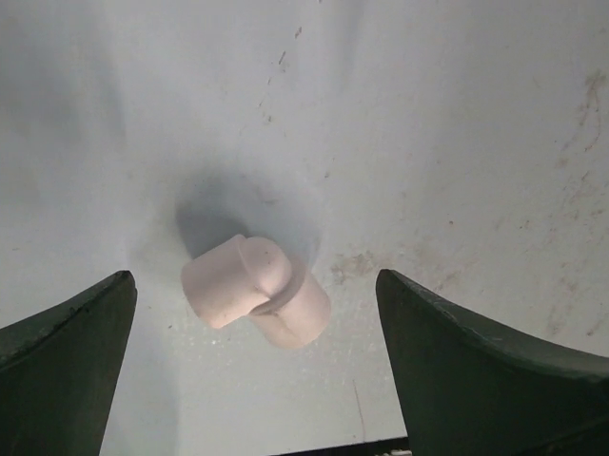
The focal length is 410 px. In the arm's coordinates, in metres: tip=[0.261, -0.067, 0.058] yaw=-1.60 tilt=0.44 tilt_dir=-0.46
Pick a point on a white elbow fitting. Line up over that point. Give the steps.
White elbow fitting: at (244, 280)
Spot straight below the gripper: (242, 234)
Offset right in the picture ≈ -0.002 m
Offset up in the picture ≈ -0.014 m
Picture right, in the arm's axes = (cos(yaw), sin(yaw)) = (cos(-1.60), sin(-1.60)) = (-0.029, -1.000)
Picture up, in the arm's axes = (-sin(yaw), cos(yaw)) = (1.000, -0.029)
Move = offset right × picture right + offset up × picture up = -0.002 × (-0.029, -1.000) + (-0.014) × (1.000, -0.029) = (-0.014, 0.002) m
New position = tip + move = (0.261, -0.067) + (-0.014, 0.002) = (0.247, -0.065) m
Length of the move = √((-0.014)² + 0.002²) = 0.014 m
Lined up already (within 0.02 m)? 0.014 < 0.02, so yes
